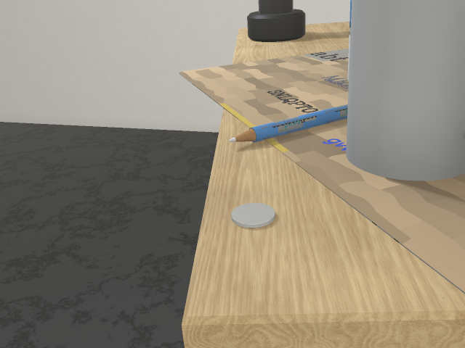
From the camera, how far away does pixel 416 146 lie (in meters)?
0.233

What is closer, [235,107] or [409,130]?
[409,130]

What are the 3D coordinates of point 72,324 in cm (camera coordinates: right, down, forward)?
(-51.5, 48.4, 153.5)

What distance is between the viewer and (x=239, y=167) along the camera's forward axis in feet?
0.887

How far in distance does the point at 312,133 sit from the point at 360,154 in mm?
64

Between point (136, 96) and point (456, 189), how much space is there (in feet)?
10.270

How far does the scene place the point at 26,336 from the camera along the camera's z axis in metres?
1.500

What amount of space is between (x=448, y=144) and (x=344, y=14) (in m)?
2.573

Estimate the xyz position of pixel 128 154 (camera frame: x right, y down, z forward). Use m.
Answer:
(-0.623, -0.116, 2.874)

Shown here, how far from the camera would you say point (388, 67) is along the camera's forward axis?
8.83 inches

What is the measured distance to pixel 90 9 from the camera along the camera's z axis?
3060 millimetres

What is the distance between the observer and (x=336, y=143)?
0.964 ft

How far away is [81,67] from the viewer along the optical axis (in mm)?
3259

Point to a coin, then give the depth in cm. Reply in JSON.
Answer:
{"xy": [253, 215], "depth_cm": 21.5}

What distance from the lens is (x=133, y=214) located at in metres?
2.180

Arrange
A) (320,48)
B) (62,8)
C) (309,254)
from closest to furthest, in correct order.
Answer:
(309,254) → (320,48) → (62,8)

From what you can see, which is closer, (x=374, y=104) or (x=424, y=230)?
(x=424, y=230)

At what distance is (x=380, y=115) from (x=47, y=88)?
352.3cm
